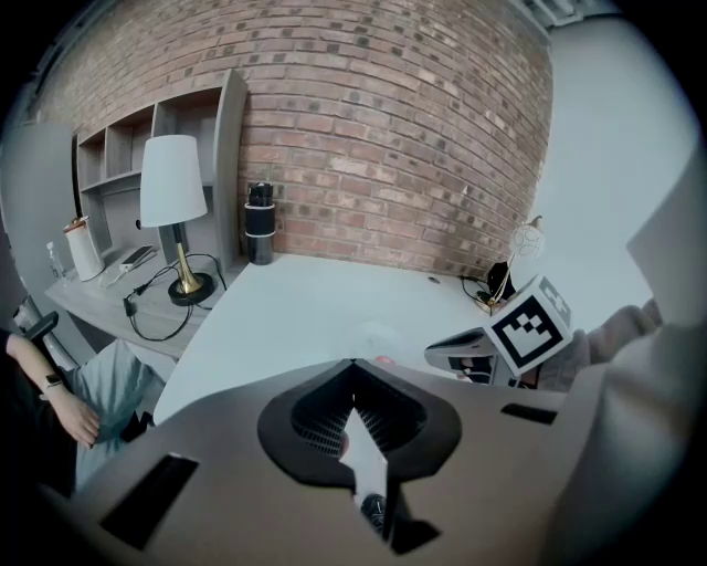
**Locate the black flask and estimate the distance from the camera (mm).**
(260, 223), 434 mm

